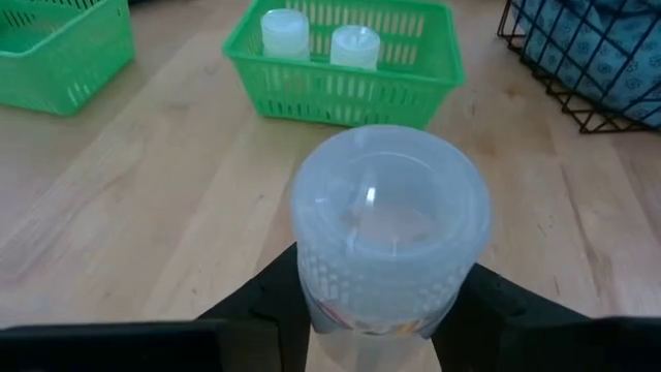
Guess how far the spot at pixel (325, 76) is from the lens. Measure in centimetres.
I'd say 21.2 cm.

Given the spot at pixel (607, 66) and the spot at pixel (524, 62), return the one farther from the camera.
The spot at pixel (524, 62) is more distant.

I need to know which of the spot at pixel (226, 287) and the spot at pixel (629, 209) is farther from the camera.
That's the spot at pixel (629, 209).

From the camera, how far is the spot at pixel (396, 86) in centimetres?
21.0 cm from the camera.

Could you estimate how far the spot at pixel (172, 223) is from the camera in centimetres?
19.6 cm or so.

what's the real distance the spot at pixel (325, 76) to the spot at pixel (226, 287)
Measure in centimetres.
It's about 13.8 cm.

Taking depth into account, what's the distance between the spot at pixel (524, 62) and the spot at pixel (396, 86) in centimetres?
Roughly 20.0 cm in a straight line.

